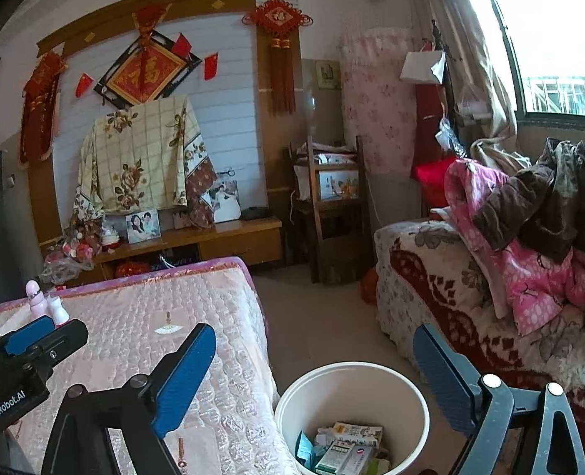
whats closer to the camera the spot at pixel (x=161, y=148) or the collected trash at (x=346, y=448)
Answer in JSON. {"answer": "collected trash at (x=346, y=448)"}
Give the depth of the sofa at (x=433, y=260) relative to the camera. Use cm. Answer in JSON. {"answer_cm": 65}
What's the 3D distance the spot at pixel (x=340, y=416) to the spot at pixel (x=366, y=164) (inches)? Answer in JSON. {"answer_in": 60}
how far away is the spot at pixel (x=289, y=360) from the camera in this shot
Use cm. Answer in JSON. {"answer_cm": 99}
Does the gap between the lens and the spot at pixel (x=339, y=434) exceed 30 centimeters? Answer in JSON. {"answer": true}
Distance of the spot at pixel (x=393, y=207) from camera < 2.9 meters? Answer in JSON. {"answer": true}
